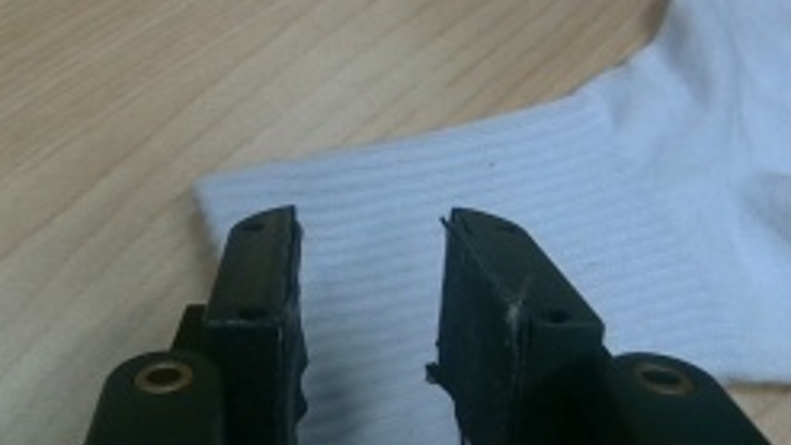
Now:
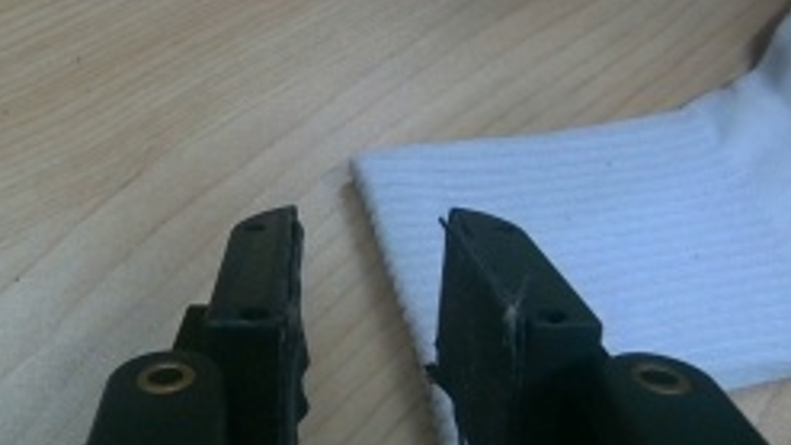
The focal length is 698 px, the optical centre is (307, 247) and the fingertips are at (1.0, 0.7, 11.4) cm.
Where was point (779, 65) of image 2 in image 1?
[677, 36]
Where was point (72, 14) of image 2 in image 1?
out of view
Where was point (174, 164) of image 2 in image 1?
out of view
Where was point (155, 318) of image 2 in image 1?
out of view
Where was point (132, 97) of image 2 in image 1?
out of view
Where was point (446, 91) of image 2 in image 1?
[309, 94]
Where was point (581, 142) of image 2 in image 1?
[459, 143]
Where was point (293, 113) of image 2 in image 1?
[131, 135]
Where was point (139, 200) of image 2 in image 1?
out of view
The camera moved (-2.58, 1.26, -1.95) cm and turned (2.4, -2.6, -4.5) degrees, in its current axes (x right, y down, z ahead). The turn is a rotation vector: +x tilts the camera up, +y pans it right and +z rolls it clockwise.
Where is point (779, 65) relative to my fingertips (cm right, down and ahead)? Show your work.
Same point in image 1: (677, 36)
Lens distortion: small
Without the rotation = (677, 36) rotated by (-2.4, 2.6, 4.5) degrees = (729, 94)
Shift in x = 729 - 779 = -50 px
Pixels from centre = 729 - 307 = 422 px
Depth = (focal length * move right - pixels from centre * move ahead) / shift = (698 * (-2.58) - 422 * (-1.95)) / (-50) = (-1800.84 - (-822.9)) / (-50) = -977.94 / (-50) = 19.6 cm
Right of the camera = (x - centre x) * depth / focal length = (779 - 307) * 19.6 / 698 = 13.3 cm
Down from the camera = (y - centre y) * depth / focal length = (65 - 247) * 19.6 / 698 = -5.1 cm
Offset = (right, down, depth) - fingertips = (13.3, -5.1, 19.6) - (1.0, 0.7, 11.4) = (12.3, -5.8, 8.2) cm
If I closed now, would that point be between the fingertips? no
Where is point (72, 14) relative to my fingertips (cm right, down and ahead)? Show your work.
Same point in image 1: out of view, so can't triangulate
Depth: about 17.9 cm
Right of the camera = (x - centre x) * depth / focal length = (72 - 307) * 17.9 / 698 = -6.0 cm
Down from the camera = (y - centre y) * depth / focal length = (14 - 247) * 17.9 / 698 = -6.0 cm
Offset = (right, down, depth) - fingertips = (-6.0, -6.0, 17.9) - (1.0, 0.7, 11.4) = (-7.0, -6.7, 6.5) cm
If I closed now, would that point be between the fingertips? no
